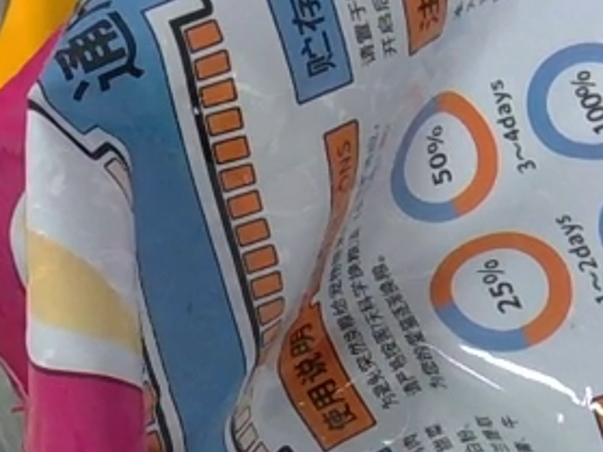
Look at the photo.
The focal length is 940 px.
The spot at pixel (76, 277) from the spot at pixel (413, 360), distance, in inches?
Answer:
It comes to 4.4 in.
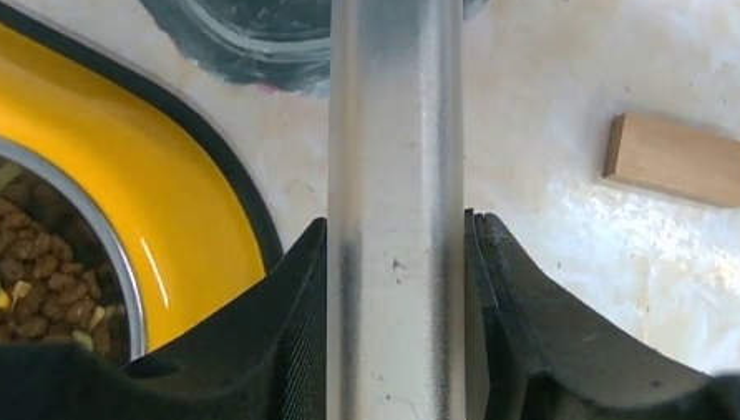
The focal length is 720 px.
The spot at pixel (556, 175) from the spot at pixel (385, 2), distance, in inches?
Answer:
It comes to 6.4 in.
